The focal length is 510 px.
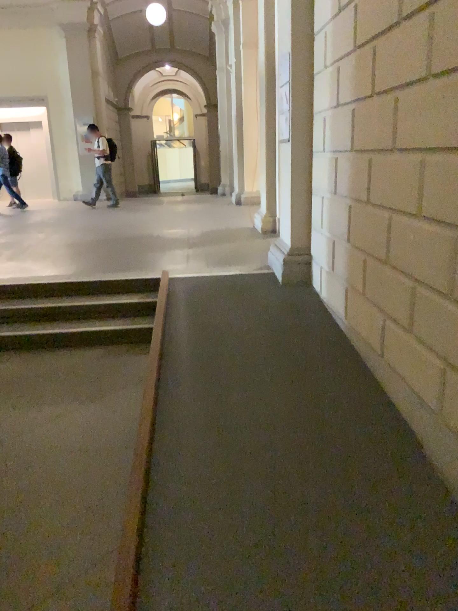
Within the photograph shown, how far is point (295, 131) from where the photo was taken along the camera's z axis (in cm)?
445

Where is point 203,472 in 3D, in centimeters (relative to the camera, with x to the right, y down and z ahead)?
(-11, 75, 220)

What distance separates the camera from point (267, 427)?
2.49m

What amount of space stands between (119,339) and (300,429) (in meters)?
2.20

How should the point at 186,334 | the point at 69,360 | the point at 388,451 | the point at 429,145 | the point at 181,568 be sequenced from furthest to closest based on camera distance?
the point at 69,360 > the point at 186,334 > the point at 388,451 > the point at 429,145 > the point at 181,568

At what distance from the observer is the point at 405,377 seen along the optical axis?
2.44 metres

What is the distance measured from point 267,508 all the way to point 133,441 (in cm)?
100

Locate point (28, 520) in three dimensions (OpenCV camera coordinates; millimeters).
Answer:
(-847, 941, 2166)

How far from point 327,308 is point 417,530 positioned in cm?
209

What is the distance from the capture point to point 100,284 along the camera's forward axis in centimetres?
464

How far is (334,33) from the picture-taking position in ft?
11.0

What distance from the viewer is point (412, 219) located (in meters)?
2.29

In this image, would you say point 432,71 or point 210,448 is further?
point 210,448

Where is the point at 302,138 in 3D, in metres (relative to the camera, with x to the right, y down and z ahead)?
(0.63, -1.35, 4.28)

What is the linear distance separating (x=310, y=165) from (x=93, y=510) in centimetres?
309

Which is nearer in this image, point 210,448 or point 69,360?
point 210,448

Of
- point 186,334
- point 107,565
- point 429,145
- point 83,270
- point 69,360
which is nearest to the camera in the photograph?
point 107,565

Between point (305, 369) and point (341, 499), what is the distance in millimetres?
1047

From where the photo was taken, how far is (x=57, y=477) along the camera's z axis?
2.46 m

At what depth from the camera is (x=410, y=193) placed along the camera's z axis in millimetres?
2307

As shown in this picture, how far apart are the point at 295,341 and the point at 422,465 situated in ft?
4.26

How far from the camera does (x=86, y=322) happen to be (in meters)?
4.39

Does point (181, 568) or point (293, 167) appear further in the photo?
point (293, 167)
